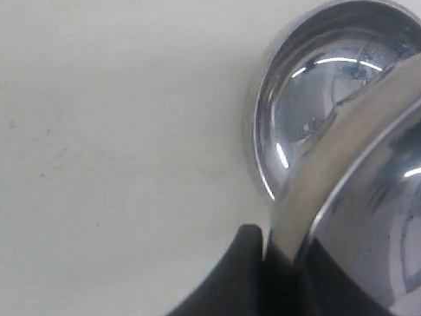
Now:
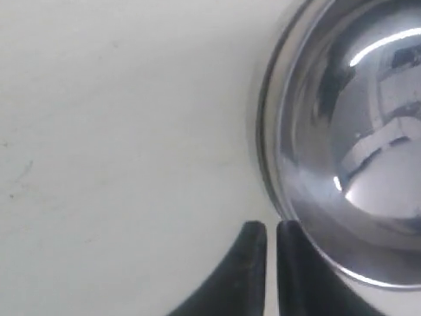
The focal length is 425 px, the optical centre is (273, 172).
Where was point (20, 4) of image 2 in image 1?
[85, 28]
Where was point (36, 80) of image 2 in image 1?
[86, 86]
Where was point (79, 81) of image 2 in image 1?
[119, 91]
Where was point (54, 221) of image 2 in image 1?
[76, 202]
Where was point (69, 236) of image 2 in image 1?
[87, 217]
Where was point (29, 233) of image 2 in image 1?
[54, 210]
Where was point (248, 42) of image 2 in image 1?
[250, 82]
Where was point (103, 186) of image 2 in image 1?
[122, 177]
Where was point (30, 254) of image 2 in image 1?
[50, 229]
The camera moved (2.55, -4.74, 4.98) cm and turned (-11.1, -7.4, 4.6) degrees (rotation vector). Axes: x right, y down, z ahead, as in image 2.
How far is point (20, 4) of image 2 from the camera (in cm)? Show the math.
In image 1: (85, 28)
Lens distortion: small
Corrected for the turn = (85, 28) rotated by (11.1, 7.4, -4.6) degrees = (120, -47)
Parallax in x = 120 − 20 = 100 px
Pixels from centre = 120 − 273 = -153 px
Depth = (focal length × move right − pixels from centre × move ahead) / parallax = (425 × 2.55 − (-153) × 4.98) / 100 = (1083.75 − (-761.94)) / 100 = 1845.69 / 100 = 18.5 cm
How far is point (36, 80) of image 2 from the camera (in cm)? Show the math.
In image 1: (86, 86)
Lens distortion: small
Corrected for the turn = (86, 86) rotated by (11.1, 7.4, -4.6) degrees = (131, 16)
Parallax in x = 131 − 36 = 95 px
Pixels from centre = 131 − 273 = -142 px
Depth = (focal length × move right − pixels from centre × move ahead) / parallax = (425 × 2.55 − (-142) × 4.98) / 95 = (1083.75 − (-707.16)) / 95 = 1790.91 / 95 = 18.9 cm
